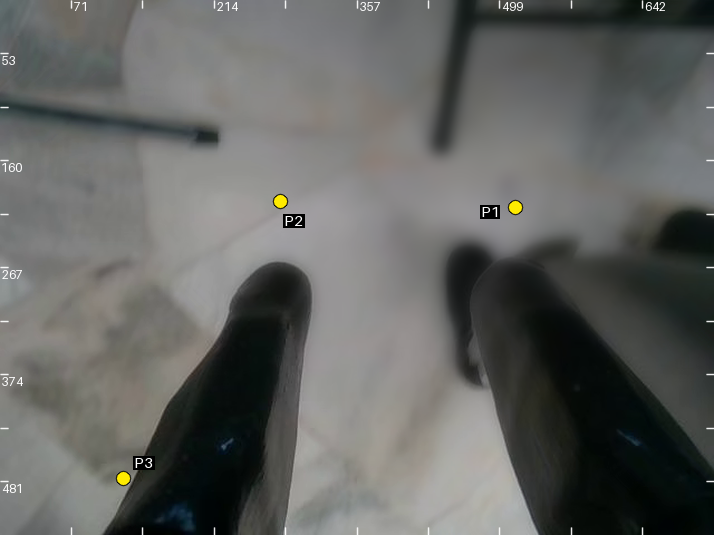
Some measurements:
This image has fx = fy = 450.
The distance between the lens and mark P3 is 70 cm.
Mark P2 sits 61 cm from the camera.
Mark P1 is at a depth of 59 cm.
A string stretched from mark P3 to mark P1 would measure 71 cm.
